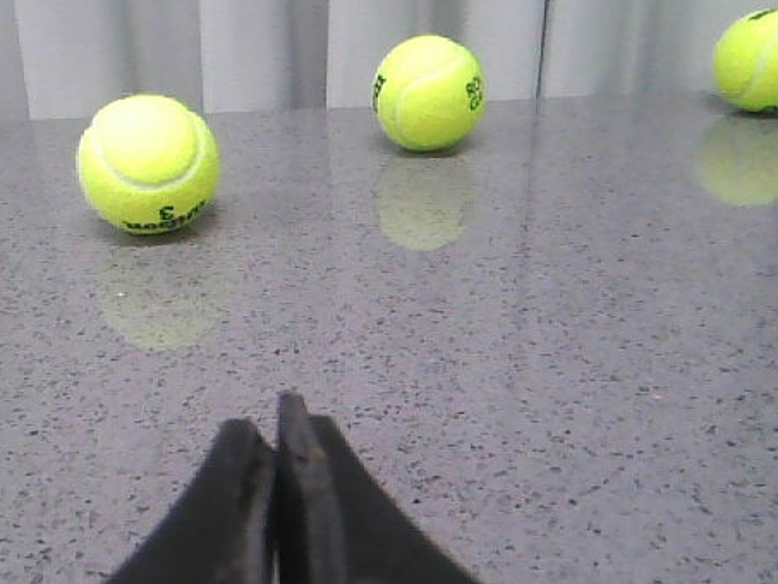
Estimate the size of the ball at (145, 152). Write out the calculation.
Actual size ≈ 6.9 cm
Opposite edges: (131, 96), (165, 231)
Size in pixels = √((165 − 131)² + (231 − 96)²) = 139 px
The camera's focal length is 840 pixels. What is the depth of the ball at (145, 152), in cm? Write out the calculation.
Distance from the camera = focal length × actual size / size in pixels = 840 × 6.9 / 139 = 41.7 cm
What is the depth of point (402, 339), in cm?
32.1
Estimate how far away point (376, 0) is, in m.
0.63
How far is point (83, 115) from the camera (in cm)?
67.8
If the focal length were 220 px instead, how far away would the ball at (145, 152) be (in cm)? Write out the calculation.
Distance from the camera = focal length × actual size / size in pixels = 220 × 6.9 / 139 = 10.9 cm
